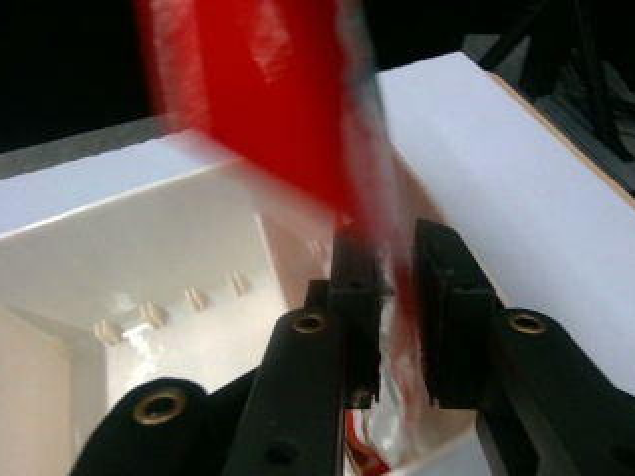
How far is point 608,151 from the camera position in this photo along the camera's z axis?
111.6 centimetres

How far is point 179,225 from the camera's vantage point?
217mm

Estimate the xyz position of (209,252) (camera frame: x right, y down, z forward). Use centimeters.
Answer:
(-5.7, 0.8, 23.6)

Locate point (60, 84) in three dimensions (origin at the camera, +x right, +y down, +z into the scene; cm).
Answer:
(-64.1, -38.7, 112.8)

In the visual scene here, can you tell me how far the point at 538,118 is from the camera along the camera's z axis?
34.8 centimetres

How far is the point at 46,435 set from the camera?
20.8 cm

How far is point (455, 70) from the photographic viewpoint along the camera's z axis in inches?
14.88

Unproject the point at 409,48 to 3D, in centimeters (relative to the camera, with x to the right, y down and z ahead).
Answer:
(27.5, -56.1, 125.4)

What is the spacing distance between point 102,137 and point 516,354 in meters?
1.460

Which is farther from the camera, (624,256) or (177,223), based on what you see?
(624,256)

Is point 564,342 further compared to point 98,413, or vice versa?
point 98,413

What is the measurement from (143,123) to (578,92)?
4.254ft

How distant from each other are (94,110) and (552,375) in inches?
53.93

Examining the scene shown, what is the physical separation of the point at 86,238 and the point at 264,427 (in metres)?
0.184

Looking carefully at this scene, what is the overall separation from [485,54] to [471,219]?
1.162 metres

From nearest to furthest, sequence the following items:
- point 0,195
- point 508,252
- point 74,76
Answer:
1. point 508,252
2. point 0,195
3. point 74,76

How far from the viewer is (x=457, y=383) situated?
2.96 inches

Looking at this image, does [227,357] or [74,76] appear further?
[74,76]

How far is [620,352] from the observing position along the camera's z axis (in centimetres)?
21.3

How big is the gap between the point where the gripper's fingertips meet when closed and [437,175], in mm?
211

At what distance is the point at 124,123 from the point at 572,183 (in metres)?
1.284

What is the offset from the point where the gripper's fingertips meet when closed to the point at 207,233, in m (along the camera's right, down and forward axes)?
(-0.073, -0.009, 0.115)

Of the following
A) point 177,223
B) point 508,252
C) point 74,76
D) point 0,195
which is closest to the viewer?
point 177,223

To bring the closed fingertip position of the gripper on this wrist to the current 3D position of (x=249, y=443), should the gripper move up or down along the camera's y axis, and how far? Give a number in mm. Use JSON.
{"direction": "down", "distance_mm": 17}

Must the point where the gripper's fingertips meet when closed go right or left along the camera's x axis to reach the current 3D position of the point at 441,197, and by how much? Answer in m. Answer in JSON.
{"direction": "right", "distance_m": 0.068}

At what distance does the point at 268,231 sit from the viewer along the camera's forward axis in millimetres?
226

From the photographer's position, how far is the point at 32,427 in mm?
201
